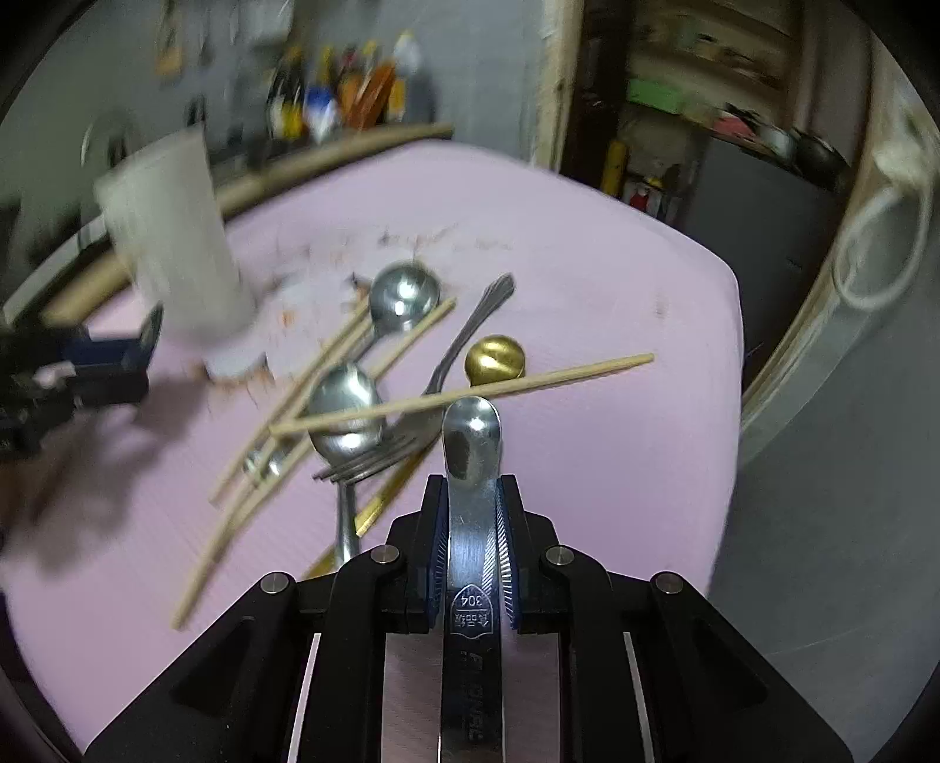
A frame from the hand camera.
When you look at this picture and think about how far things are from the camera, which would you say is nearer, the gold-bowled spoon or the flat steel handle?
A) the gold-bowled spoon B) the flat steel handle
B
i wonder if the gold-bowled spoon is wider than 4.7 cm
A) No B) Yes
A
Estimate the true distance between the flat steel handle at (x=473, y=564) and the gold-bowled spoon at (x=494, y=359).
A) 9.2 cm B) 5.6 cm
A
